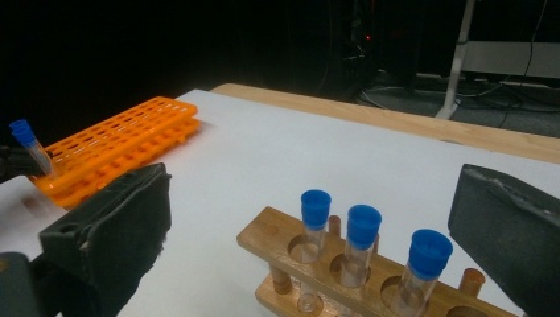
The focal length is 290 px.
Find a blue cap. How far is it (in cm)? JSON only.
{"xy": [365, 215], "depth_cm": 14.4}
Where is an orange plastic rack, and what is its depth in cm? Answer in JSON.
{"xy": [127, 140], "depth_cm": 41.0}
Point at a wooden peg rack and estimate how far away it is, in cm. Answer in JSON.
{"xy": [268, 238], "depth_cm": 18.7}
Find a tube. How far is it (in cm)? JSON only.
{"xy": [431, 252], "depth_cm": 12.2}
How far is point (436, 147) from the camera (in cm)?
37.8
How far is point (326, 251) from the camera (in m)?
0.174
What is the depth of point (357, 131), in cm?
43.5
